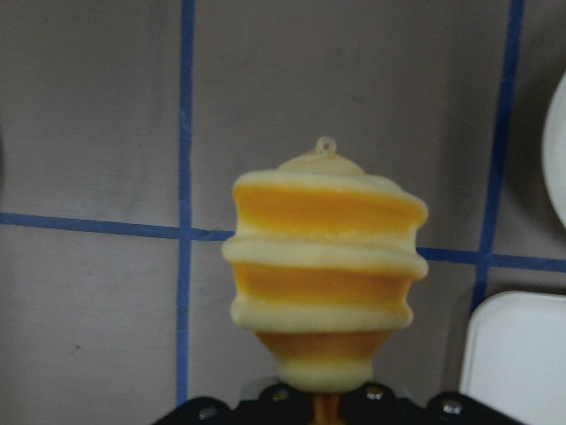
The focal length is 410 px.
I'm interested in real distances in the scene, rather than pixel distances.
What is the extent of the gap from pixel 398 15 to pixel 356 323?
250 mm

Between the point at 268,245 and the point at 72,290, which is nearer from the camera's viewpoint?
the point at 268,245

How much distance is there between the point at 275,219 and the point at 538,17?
0.275 metres

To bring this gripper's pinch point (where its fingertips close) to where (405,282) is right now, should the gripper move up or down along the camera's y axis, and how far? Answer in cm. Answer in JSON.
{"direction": "up", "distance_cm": 3.7}

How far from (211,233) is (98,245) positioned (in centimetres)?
9.7

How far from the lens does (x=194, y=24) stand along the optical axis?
0.301 meters

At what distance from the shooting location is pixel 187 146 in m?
0.318

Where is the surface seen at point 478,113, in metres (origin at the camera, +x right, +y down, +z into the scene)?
(0.140, -0.072, 0.294)

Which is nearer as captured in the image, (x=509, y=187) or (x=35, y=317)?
(x=509, y=187)

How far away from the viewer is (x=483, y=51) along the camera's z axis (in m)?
0.286

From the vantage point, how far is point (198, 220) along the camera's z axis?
0.328m

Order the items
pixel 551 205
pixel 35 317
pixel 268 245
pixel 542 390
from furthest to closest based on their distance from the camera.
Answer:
pixel 35 317 → pixel 542 390 → pixel 551 205 → pixel 268 245

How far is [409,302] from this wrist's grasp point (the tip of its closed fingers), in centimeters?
18.6

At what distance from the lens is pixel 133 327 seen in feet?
1.148

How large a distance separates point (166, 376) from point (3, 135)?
241 mm

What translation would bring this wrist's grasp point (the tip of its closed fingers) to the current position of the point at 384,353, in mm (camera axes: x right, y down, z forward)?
(69, 56, 173)

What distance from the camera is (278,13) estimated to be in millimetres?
294

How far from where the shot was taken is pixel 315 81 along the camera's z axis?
0.300m

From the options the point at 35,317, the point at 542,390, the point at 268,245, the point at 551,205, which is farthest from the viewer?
the point at 35,317

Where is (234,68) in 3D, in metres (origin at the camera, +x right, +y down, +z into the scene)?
(-0.036, -0.107, 0.304)

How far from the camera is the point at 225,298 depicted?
0.338 metres

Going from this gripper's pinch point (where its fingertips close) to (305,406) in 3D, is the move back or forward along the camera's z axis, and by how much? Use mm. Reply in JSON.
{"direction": "back", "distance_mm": 51}

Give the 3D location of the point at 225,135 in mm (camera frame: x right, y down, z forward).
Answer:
(-45, -60, 313)

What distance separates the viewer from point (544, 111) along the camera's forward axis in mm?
290

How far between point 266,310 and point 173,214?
233 millimetres

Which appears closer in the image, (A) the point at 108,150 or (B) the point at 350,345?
(B) the point at 350,345

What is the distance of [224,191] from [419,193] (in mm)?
149
